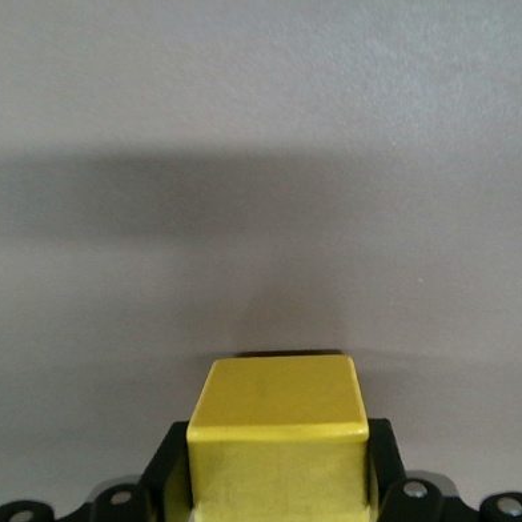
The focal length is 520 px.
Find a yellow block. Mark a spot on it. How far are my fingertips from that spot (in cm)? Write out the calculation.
Where the fingertips would meet: at (281, 445), depth ~ 16.4 cm
Yellow block: at (277, 432), depth ~ 13.7 cm
Ahead = object depth - fingertip depth = 13.7 - 16.4 = -2.7 cm
Right of the fingertips ~ 0.1 cm
Down from the fingertips ~ -1.3 cm
Straight-line distance = sqrt(ahead**2 + right**2 + down**2) = sqrt((-2.7)**2 + 0.1**2 + (-1.3)**2) = 3.0 cm
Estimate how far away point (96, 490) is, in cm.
18.8
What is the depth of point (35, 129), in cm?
16.2
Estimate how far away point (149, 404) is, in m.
0.188
